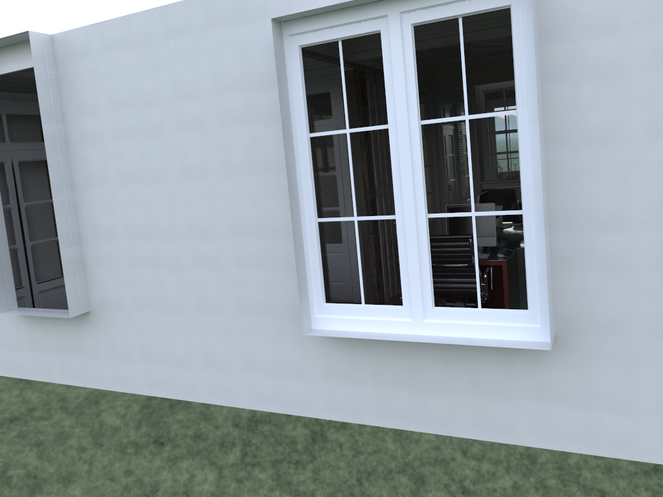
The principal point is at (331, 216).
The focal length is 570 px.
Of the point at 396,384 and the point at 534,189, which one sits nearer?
the point at 534,189

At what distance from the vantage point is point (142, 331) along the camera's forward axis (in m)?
4.67

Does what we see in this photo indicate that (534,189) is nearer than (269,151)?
Yes

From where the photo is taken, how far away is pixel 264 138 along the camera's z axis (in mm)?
3924

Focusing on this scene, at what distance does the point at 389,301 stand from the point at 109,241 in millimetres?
3459

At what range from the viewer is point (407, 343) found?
366 cm

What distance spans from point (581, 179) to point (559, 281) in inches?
22.8

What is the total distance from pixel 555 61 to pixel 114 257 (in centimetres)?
359

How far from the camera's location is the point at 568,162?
311 centimetres

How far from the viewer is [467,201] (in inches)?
429

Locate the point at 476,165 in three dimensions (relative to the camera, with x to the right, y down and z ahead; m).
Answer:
(2.20, -0.77, 8.73)

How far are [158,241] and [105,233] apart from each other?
56 cm

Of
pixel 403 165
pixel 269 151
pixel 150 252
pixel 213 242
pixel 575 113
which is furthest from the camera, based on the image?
pixel 150 252

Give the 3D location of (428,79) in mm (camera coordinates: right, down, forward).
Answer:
(1436, -2026, 8504)

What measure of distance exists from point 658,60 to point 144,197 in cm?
355

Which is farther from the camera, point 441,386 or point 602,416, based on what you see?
point 441,386

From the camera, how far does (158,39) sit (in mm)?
4202

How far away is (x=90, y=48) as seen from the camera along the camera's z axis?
450 centimetres

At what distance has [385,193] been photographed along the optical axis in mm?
7025

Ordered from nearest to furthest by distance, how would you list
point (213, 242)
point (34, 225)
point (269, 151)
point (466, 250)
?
point (269, 151), point (213, 242), point (466, 250), point (34, 225)

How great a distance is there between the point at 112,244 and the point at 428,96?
563 cm

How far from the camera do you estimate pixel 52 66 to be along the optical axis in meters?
4.67

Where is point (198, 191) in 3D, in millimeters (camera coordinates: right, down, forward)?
(-982, -182, 4232)
